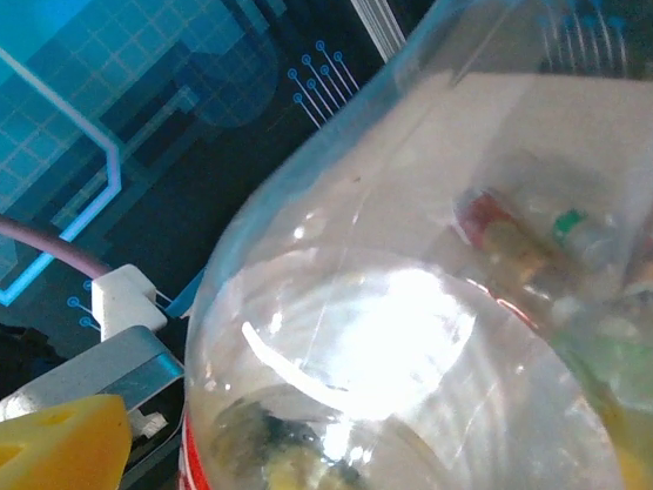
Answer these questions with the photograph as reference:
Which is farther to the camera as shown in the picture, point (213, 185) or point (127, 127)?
point (213, 185)

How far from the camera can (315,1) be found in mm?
787

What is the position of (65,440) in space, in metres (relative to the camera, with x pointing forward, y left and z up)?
(0.070, 0.041, -0.030)

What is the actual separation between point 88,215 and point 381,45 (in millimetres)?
607

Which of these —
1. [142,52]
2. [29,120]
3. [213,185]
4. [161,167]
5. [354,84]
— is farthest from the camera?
[354,84]

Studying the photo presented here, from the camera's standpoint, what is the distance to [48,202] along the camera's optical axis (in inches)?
26.63

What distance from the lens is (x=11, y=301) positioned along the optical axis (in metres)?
0.693

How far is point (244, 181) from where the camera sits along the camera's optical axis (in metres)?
0.838

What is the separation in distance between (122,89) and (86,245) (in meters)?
0.249

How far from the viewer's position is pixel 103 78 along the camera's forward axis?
66.0 centimetres

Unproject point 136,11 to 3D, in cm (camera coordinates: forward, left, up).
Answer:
(65.2, 27.2, 33.6)

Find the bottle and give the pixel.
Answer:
(415, 347)

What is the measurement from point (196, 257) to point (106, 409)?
2.566ft

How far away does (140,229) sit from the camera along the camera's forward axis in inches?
30.10

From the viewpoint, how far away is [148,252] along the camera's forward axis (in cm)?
78.6

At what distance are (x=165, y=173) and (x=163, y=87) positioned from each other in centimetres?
13.5

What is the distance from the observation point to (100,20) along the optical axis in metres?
0.633

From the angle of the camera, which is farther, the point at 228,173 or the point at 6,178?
the point at 228,173
